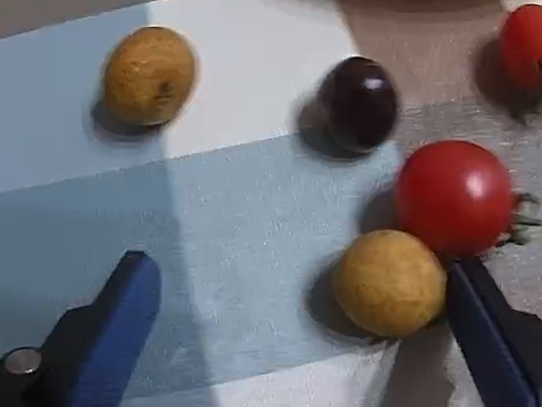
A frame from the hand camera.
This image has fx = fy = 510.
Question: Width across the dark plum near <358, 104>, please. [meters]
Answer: ~0.022 meters

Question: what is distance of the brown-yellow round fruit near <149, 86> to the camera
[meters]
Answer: ~0.131 meters

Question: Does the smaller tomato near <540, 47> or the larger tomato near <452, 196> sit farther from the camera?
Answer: the smaller tomato

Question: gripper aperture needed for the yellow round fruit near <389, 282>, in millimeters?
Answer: ~25 millimeters

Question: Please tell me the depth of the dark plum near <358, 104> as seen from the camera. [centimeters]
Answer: ~13.2 centimeters

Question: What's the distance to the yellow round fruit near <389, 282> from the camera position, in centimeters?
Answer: ~10.6 centimeters

